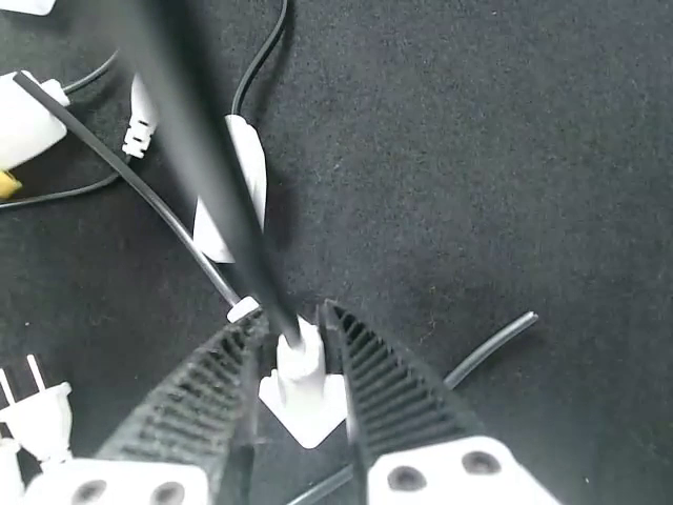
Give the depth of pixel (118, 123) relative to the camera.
Looks like 20.6 cm.
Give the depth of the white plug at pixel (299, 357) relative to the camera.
Looks like 11.7 cm.
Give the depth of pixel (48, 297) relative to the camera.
Looks like 19.5 cm.
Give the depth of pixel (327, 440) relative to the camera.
Looks like 17.9 cm.
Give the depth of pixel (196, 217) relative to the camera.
Looks like 19.6 cm.
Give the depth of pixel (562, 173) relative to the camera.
Looks like 19.1 cm.
